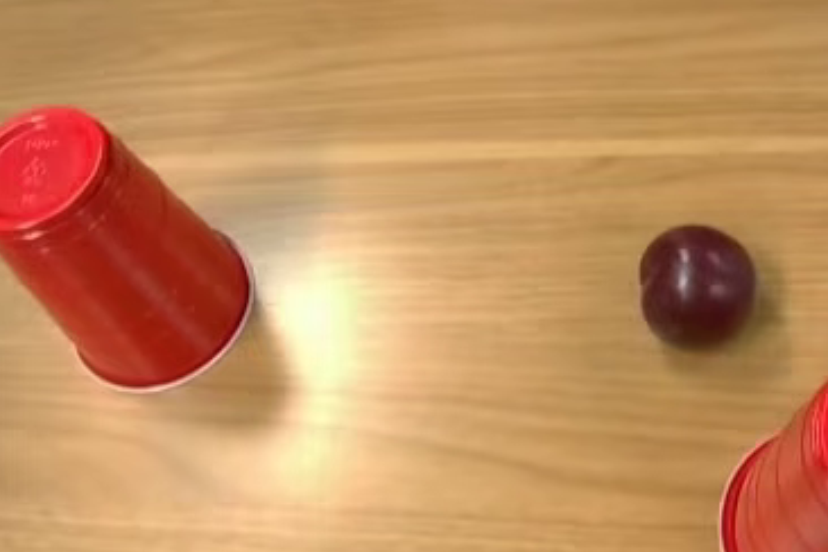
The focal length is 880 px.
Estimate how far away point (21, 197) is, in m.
0.340
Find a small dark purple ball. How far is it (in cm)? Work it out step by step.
Position in the image: (700, 283)
Opposite edges: (697, 225), (697, 349)
Apparent size = 349 - 225 = 124 px
True size ≈ 5.3 cm
Distance from the camera = focal length · true size / apparent size = 880 · 5.3 / 124 = 37.6 cm
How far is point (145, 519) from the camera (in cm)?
39.4
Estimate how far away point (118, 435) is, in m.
0.416
